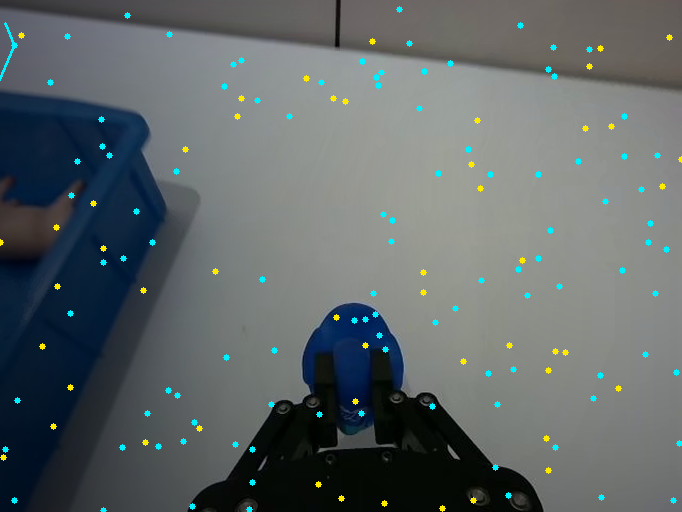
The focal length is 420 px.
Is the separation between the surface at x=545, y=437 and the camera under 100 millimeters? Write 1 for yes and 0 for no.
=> 0
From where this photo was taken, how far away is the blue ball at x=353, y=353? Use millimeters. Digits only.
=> 165
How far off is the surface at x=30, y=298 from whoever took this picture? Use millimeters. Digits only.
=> 174
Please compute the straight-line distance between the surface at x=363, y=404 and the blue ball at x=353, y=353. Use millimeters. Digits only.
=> 19
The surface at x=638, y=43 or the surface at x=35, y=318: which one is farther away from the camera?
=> surface at x=638, y=43
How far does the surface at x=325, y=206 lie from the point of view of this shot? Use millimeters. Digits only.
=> 292
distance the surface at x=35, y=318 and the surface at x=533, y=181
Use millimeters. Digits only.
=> 309
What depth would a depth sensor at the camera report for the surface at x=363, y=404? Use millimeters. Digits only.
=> 159
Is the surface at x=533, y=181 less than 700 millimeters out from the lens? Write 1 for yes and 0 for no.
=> 1
